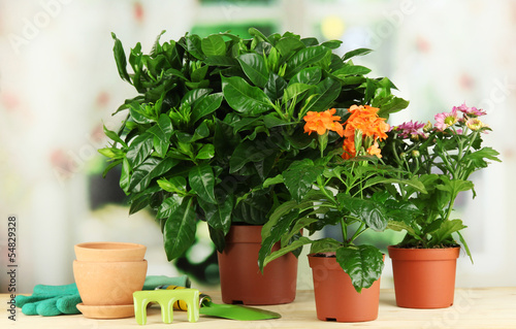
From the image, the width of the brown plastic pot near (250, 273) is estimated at 12.9 centimeters.
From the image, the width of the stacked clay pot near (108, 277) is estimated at 10.7 centimeters.
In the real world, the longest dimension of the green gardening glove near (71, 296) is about 25.2 centimeters.
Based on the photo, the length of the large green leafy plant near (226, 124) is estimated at 39.9 centimeters.
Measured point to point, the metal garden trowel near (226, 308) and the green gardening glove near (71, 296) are 22.8 centimeters apart.
